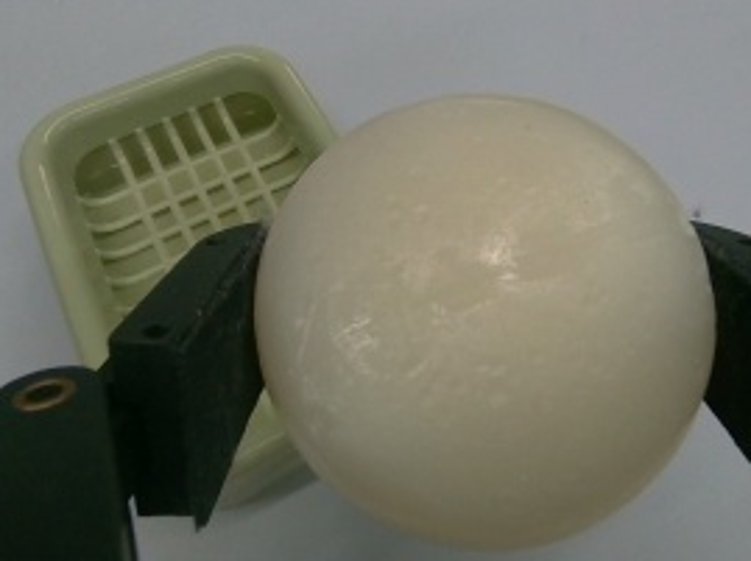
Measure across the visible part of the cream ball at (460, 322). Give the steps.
Physical size ~ 6.0 cm
Edges: (258, 322), (713, 322)
Size in the image = 713 - 258 = 455 px
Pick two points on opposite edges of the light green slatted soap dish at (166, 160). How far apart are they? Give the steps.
Physical size ~ 8.9 cm
Edges: (50, 261), (281, 59)
Size in the image = sqrt((281 - 50)**2 + (261 - 59)**2) = 307 px
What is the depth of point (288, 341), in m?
0.076
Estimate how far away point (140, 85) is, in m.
0.186
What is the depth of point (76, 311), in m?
0.151
